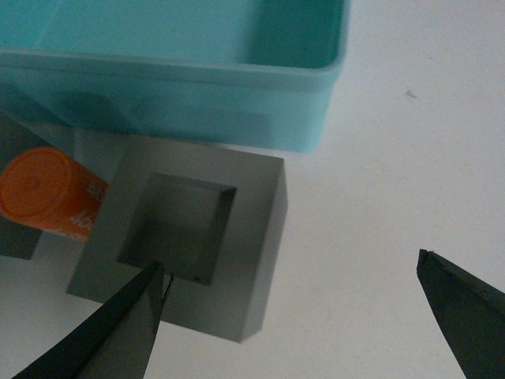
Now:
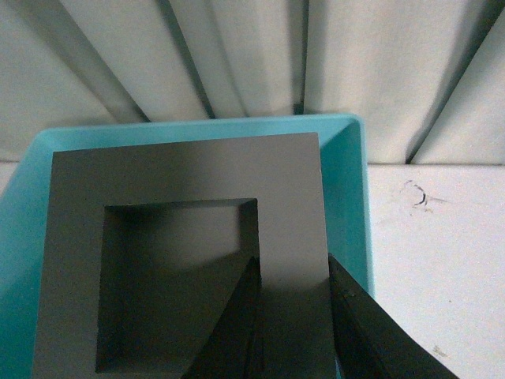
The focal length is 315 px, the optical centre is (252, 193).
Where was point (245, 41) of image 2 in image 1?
out of view
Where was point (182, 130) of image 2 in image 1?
out of view
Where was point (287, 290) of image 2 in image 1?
moved
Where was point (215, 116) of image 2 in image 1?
out of view
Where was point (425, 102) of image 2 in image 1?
out of view
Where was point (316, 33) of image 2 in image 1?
out of view
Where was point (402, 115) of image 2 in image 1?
out of view
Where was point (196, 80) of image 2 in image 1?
out of view
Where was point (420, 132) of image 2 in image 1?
out of view
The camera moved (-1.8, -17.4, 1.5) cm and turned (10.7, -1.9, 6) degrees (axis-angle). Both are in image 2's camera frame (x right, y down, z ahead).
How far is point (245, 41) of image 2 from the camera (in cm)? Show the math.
Same point in image 1: out of view, so can't triangulate
Depth by eye: about 20.9 cm
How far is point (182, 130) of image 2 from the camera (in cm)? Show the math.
Same point in image 1: out of view, so can't triangulate
Depth by eye: about 30.2 cm
